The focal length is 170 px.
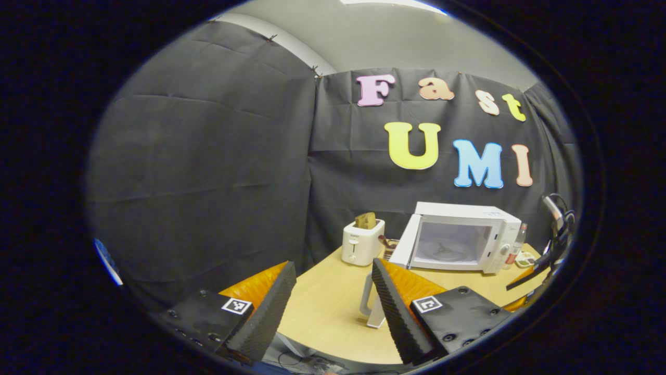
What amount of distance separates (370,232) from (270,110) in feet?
2.921

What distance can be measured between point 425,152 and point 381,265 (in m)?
1.000

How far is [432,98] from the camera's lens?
845 mm

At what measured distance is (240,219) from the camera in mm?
691

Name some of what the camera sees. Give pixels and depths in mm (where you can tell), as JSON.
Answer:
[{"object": "table", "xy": [322, 307], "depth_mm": 373}, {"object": "microwave oven", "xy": [463, 237]}, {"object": "toaster", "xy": [362, 242], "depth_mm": 627}]

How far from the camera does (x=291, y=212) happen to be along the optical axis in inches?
38.92

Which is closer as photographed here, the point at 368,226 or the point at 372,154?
the point at 368,226

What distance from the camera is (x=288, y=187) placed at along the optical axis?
0.963 m

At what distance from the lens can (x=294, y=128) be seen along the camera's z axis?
0.987m

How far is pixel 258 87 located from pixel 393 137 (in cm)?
89.1

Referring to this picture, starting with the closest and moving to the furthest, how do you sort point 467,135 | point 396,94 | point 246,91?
point 246,91 → point 467,135 → point 396,94

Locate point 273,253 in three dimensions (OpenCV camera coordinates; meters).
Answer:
(-0.341, 0.403, 0.852)

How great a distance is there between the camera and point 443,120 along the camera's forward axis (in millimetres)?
826

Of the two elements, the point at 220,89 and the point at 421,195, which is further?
the point at 421,195

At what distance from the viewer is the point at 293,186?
1.001m

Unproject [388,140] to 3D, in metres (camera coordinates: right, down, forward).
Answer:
(0.350, -0.365, 0.975)

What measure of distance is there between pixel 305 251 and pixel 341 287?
2.302 feet

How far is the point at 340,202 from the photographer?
1.107 meters
